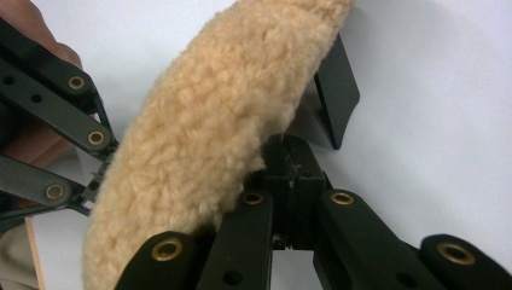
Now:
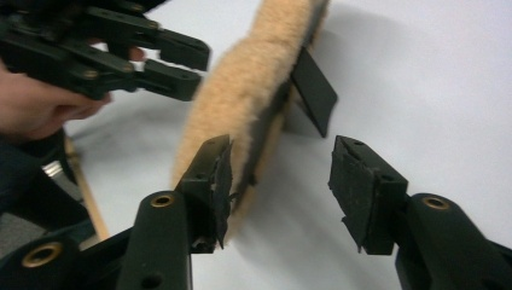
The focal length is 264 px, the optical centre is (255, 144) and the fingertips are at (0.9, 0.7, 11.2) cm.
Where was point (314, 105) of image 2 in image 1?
[332, 109]
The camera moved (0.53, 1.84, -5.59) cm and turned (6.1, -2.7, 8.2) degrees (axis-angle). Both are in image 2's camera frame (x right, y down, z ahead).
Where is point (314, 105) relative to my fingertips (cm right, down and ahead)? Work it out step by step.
In image 1: (332, 109)
Lens distortion: small
With the camera's turn undone = (332, 109) rotated by (-6.1, 2.7, -8.2) degrees = (341, 125)
Shift in x = 341 - 314 = 27 px
Pixels from centre = 341 - 255 = 86 px
Depth = (focal length × move right - pixels from centre × move ahead) / shift = (264 × 0.53 - 86 × (-5.59)) / 27 = (139.92 - (-480.74)) / 27 = 620.66 / 27 = 23.0 cm
Right of the camera = (x - centre x) × depth / focal length = (314 - 255) × 23.0 / 264 = 5.1 cm
Down from the camera = (y - centre y) × depth / focal length = (105 - 144) × 23.0 / 264 = -3.4 cm
From the fingertips = (right, down, depth) - fingertips = (5.1, -3.4, 23.0) - (0.9, 0.7, 11.2) = (4.2, -4.1, 11.8) cm
Would closing now pinch that exact spot? no
